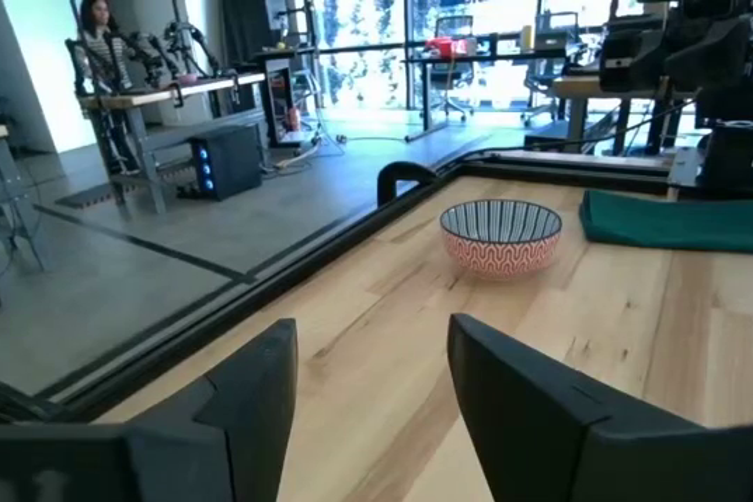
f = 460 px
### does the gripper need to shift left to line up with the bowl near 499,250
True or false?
False.

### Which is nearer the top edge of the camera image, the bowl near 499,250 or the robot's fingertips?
The bowl near 499,250.

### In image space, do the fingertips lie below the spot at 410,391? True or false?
False.

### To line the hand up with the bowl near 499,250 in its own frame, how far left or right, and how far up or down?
0.155 m right, then 0.088 m down.

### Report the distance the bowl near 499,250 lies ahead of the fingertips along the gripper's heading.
0.321 m.

